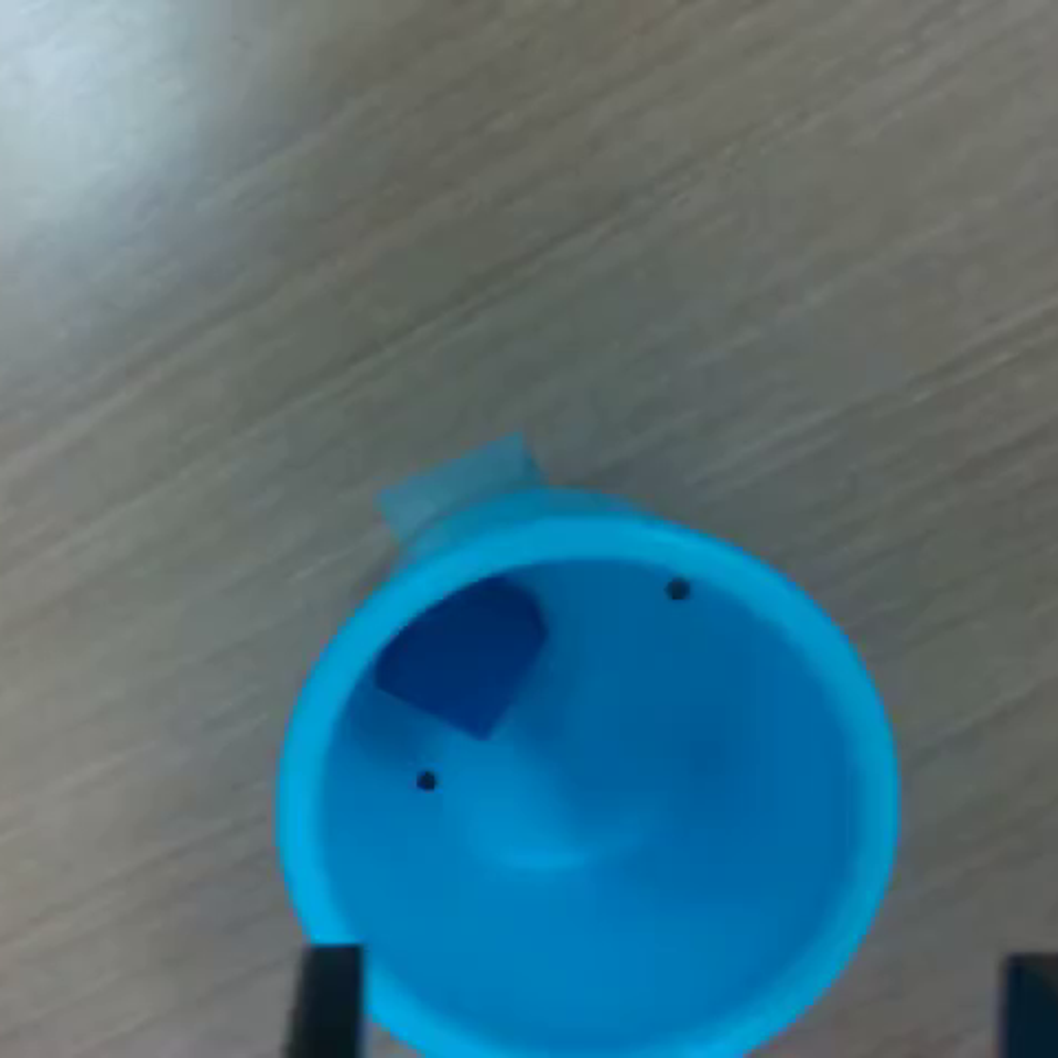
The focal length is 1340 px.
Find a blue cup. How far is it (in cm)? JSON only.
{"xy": [587, 794], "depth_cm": 29.0}
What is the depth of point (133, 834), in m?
0.30
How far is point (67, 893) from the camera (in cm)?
30.4
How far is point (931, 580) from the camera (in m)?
0.28
